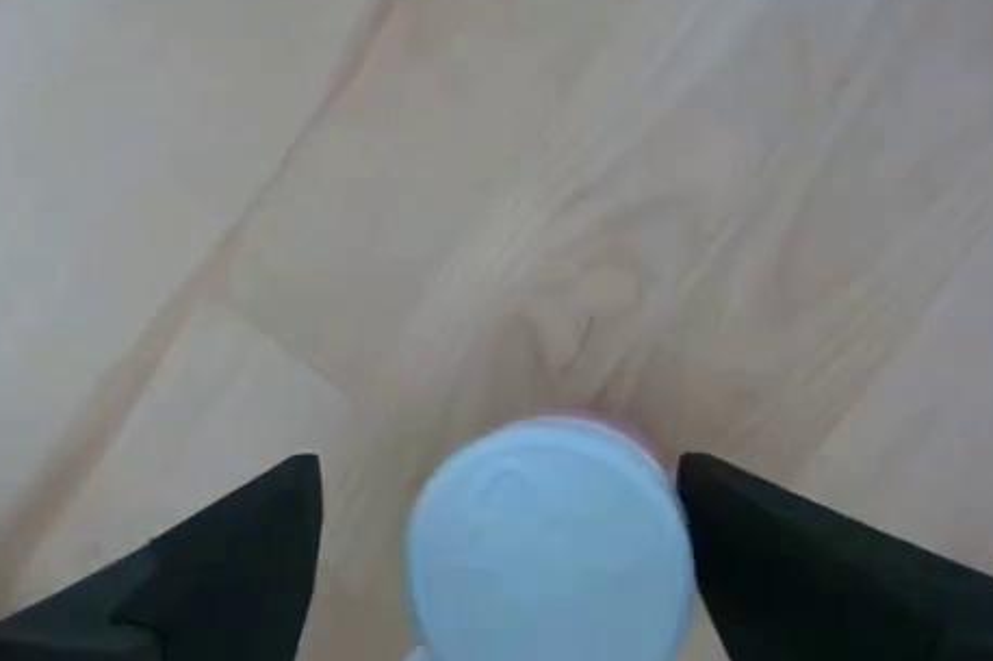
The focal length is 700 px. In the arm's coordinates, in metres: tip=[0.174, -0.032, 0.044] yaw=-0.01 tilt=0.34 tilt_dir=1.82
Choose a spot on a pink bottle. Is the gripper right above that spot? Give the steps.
Pink bottle: pixel (547, 566)
Going straight down, the gripper lands at: (504, 489)
Offset right in the image ≈ 0.005 m
Offset up in the image ≈ -0.006 m
Image right, in the arm's axes = (cos(yaw), sin(yaw)) = (cos(-0.01), sin(-0.01)) = (1.000, -0.010)
Image up, in the arm's axes = (-sin(yaw), cos(yaw)) = (0.010, 1.000)
Move = offset right × image right + offset up × image up = 0.005 × (1.000, -0.010) + (-0.006) × (0.010, 1.000) = (0.005, -0.006) m
Goal = tip + move = (0.174, -0.032) + (0.005, -0.006) = (0.179, -0.038) m
Length of the move = √(0.005² + (-0.006)²) = 0.008 m
Lined up (within 0.02 m)? 0.008 < 0.02, so yes
